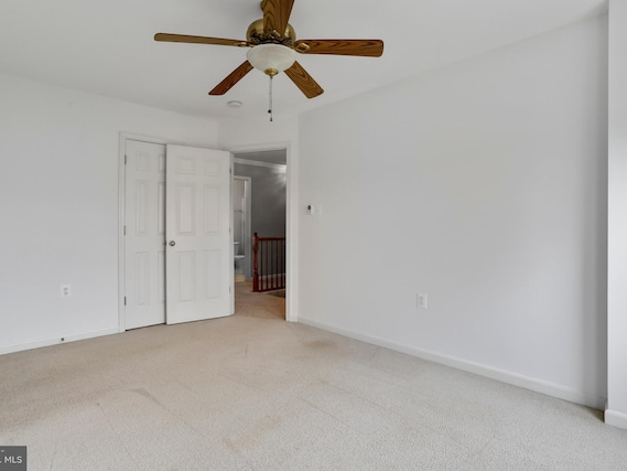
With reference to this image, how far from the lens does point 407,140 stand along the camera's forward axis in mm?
3216

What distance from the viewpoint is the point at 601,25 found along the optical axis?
7.39 feet

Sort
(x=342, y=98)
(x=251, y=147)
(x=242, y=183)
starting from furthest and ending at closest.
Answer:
1. (x=242, y=183)
2. (x=251, y=147)
3. (x=342, y=98)

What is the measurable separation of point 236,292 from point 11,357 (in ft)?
10.8

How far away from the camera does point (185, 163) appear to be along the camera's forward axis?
4.14 m

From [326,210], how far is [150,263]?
2.08m

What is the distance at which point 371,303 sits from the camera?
11.5 feet

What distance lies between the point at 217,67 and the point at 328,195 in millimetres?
1658

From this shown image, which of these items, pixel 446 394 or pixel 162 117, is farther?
pixel 162 117

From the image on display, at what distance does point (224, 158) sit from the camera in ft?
14.6

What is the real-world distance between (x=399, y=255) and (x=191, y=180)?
2545mm

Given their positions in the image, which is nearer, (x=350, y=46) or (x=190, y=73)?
(x=350, y=46)

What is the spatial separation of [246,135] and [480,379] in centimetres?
359

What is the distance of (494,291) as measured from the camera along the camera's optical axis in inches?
107

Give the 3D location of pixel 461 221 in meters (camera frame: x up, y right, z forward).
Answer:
(0.12, 1.18, 2.89)

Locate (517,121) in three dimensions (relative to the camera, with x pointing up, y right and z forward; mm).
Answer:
(810, 1450, 2585)

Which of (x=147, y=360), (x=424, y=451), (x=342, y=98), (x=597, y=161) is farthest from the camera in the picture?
(x=342, y=98)

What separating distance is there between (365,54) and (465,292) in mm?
1936

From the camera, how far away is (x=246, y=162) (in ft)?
23.5

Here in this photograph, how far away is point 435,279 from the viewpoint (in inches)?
120

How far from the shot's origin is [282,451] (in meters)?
1.79

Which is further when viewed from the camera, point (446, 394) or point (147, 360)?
point (147, 360)

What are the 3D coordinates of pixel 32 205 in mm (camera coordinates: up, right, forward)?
(275, -2584, 3201)
